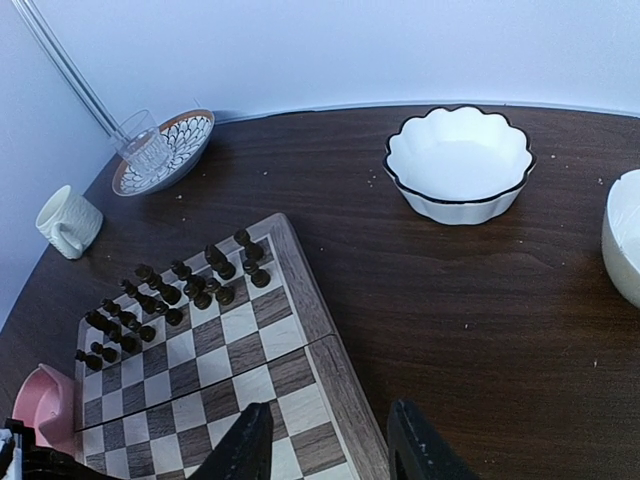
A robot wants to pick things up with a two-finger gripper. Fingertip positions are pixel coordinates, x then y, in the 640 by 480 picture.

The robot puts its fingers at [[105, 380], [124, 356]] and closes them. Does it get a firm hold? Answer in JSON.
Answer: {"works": false, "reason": "misses"}

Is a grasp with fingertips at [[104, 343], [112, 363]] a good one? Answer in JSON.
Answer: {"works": true}

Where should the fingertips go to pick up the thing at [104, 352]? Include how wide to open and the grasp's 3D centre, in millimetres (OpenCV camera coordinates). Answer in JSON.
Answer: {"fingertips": [[104, 343], [111, 364]], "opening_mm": 31, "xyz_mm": [-217, 116, 278]}

